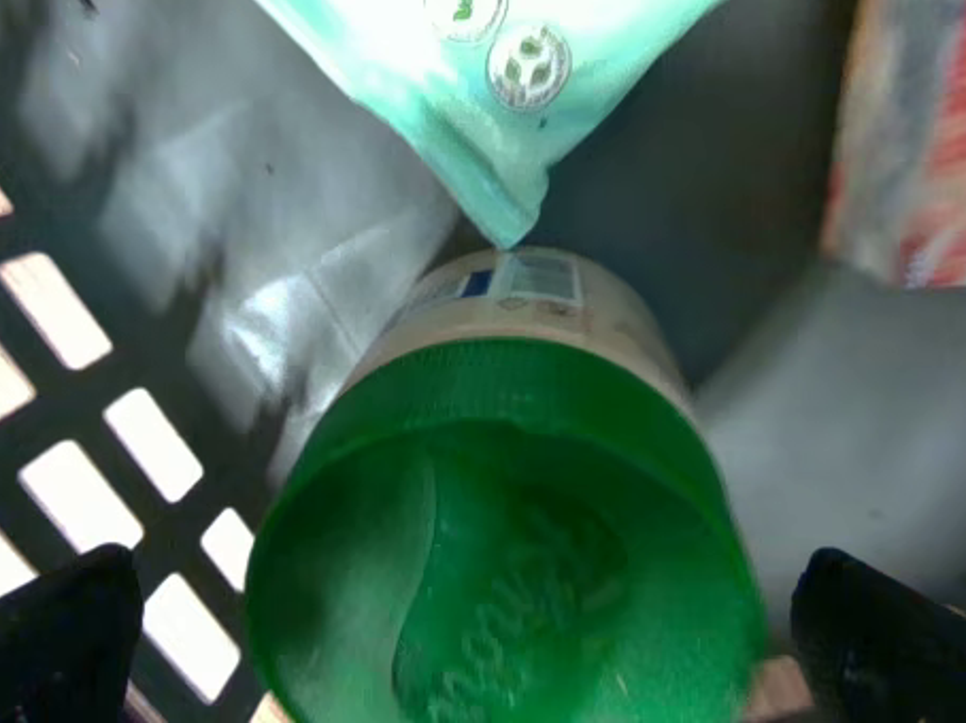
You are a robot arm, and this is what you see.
* **sideways move to the green-lidded jar:** right by 6 millimeters
* **wrist cam up-down from the gripper axis to the green-lidded jar:** up by 11 millimeters
